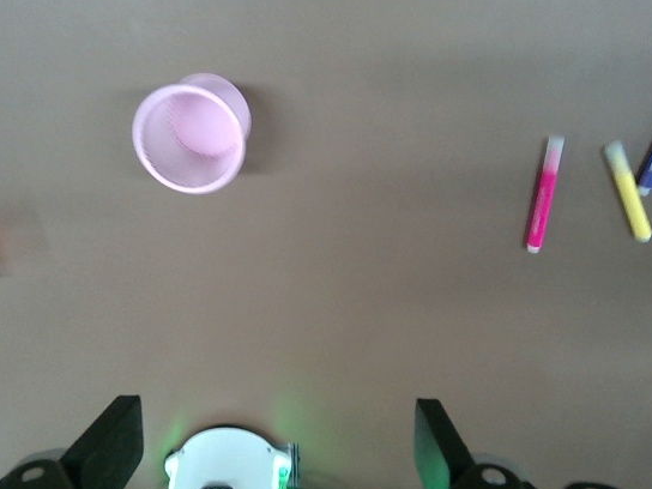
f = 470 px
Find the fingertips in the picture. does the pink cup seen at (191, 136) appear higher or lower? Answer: Higher.
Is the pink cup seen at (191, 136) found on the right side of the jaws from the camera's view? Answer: No.
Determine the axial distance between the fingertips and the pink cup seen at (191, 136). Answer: 32.2 cm.
